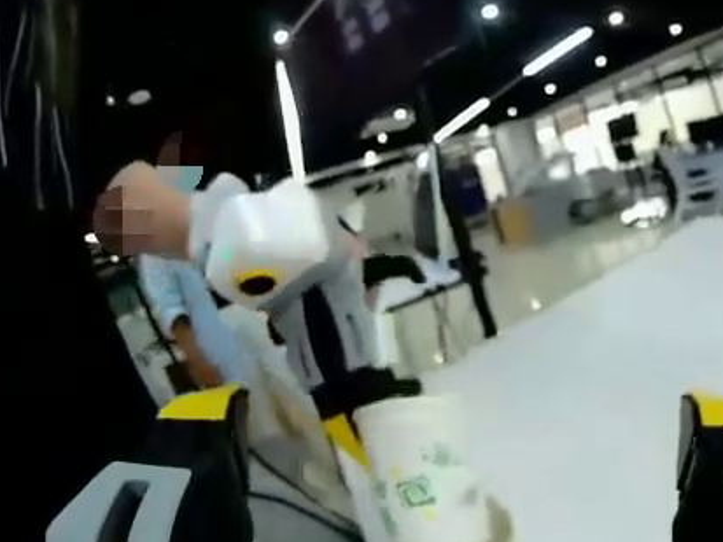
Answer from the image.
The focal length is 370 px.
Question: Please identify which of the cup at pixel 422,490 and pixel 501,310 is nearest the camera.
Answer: the cup at pixel 422,490

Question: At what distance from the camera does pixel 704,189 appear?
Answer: 147.3 cm

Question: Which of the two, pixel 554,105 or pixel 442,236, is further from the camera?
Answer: pixel 554,105

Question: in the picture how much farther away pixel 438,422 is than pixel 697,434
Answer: 11.7 cm

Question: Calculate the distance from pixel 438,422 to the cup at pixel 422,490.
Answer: 3.7 cm

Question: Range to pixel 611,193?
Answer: 410.2 cm

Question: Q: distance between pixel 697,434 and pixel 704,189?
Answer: 245.2 cm

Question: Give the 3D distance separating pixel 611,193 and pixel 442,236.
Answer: 480.0 cm

